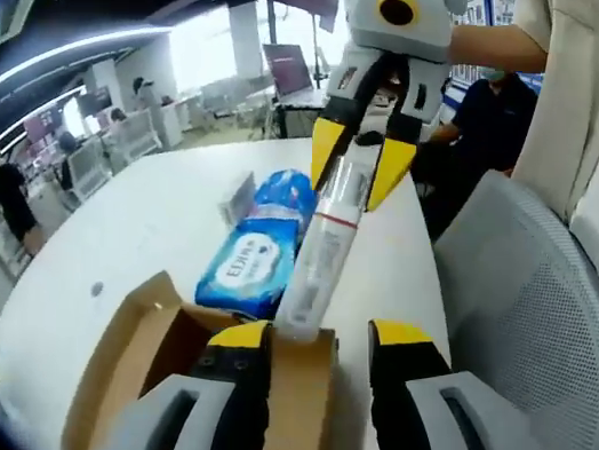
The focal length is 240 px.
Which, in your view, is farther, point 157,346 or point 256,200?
point 256,200

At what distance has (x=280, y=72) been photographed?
0.79 metres

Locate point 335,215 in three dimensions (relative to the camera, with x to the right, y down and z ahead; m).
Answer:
(0.021, -0.005, 0.140)

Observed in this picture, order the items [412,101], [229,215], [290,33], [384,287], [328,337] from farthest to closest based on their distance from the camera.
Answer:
[290,33], [229,215], [384,287], [328,337], [412,101]

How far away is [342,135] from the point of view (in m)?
0.15

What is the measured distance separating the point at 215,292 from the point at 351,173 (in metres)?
0.23

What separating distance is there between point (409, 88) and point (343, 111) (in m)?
0.05

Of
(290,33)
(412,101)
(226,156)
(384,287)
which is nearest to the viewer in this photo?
(412,101)

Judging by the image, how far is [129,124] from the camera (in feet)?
7.36

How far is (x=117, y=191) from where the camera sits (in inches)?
28.20

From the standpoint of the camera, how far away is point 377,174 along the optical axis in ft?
0.45

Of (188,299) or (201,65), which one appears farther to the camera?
(201,65)

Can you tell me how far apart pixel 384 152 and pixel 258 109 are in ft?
8.36

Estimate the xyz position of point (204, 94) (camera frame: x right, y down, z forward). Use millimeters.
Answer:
(-1921, -2497, 3963)

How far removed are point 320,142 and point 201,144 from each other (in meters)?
3.89

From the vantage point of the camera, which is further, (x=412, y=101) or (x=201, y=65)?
(x=201, y=65)

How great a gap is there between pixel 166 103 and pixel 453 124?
14.782ft

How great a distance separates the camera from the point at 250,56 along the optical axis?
3937mm

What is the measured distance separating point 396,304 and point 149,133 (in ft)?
11.28

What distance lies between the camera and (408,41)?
0.12 m

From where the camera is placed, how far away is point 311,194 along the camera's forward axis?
0.45 m

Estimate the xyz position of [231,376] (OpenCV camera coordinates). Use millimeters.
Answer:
(-23, 49, 66)

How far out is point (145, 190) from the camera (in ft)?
2.17
